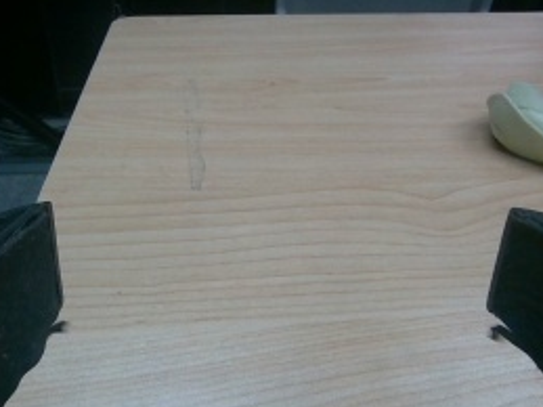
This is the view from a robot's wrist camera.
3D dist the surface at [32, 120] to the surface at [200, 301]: 121.3 cm
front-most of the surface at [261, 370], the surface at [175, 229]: the surface at [261, 370]
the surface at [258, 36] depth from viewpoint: 46.0 cm
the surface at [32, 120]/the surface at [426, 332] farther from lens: the surface at [32, 120]
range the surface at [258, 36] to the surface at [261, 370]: 37.9 cm
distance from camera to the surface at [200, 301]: 17.8 cm
